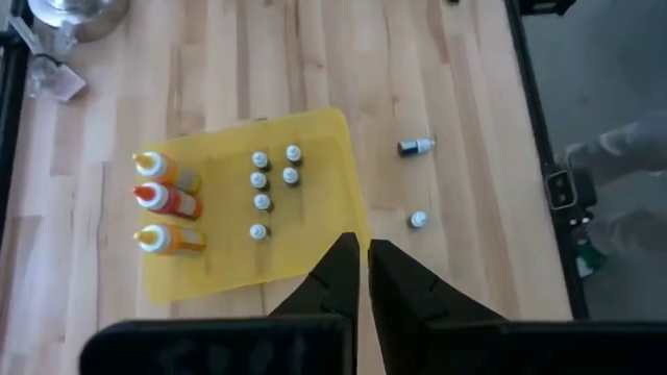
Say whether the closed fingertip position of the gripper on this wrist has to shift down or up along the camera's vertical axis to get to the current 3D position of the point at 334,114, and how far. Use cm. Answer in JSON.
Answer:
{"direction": "up", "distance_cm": 12.7}

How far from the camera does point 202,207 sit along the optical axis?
44.8cm

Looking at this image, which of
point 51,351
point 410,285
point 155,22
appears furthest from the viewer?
point 155,22

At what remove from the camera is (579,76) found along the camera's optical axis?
1322 millimetres

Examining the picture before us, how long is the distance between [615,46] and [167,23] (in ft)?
5.422

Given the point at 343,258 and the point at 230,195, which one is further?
the point at 230,195

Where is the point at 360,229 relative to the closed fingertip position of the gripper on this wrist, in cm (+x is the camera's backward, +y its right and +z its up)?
(-32.7, 2.1, -3.1)

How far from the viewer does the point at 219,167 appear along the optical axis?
0.459 meters

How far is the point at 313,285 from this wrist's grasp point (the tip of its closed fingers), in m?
0.042

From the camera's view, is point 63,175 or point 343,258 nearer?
point 343,258

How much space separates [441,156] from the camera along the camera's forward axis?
1.492 ft

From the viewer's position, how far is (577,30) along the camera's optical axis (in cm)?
136.5

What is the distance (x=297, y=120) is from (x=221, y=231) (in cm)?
18.2

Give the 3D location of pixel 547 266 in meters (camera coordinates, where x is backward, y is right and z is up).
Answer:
(-0.419, 0.265, -0.094)

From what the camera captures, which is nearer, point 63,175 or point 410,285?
point 410,285

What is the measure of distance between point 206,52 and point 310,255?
1.104 feet

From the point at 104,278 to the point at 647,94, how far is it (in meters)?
1.819

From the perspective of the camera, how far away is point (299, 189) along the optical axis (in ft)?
1.476

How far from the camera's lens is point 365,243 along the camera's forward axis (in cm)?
9.8

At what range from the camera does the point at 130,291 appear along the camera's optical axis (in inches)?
16.82

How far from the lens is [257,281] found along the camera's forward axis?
1.396 feet

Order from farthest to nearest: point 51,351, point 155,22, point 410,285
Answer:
point 155,22
point 51,351
point 410,285

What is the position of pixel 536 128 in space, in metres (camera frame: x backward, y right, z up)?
(-0.458, 0.273, 0.085)

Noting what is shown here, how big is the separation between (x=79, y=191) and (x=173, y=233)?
8.14 inches

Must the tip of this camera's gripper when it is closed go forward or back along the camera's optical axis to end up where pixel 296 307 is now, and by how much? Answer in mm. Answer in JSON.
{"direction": "back", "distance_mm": 47}

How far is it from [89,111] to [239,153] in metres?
0.234

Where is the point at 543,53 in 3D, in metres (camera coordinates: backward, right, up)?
(-1.345, 0.834, 0.553)
